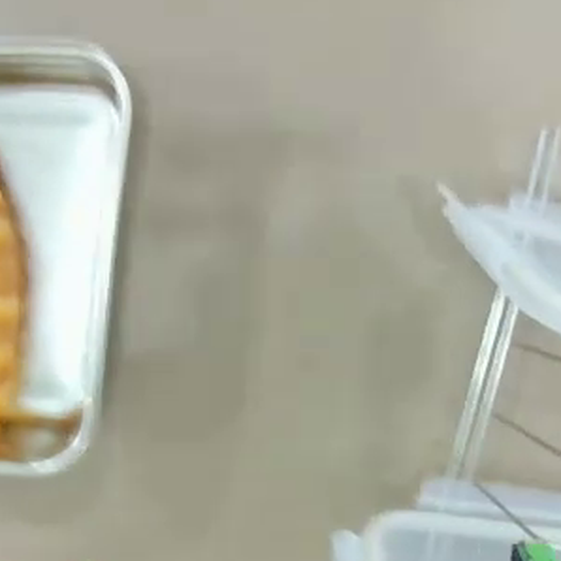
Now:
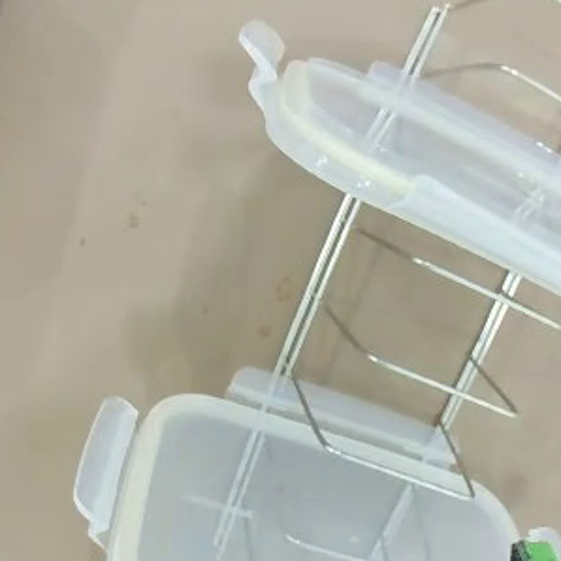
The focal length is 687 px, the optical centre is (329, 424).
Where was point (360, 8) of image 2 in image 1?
[482, 138]
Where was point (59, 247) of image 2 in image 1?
[240, 397]
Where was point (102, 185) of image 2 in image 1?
[275, 334]
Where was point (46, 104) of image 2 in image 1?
[207, 262]
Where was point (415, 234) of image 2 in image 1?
[555, 337]
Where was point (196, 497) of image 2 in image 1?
out of view
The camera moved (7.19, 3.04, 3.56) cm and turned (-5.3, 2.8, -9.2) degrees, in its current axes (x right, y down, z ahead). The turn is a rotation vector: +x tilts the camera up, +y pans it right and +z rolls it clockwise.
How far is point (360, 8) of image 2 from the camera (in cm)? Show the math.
In image 1: (482, 138)
Lens distortion: too large to triangulate
Depth ~ 27.4 cm
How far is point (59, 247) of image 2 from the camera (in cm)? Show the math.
In image 1: (240, 397)
Lens distortion: too large to triangulate
Depth ~ 30.1 cm
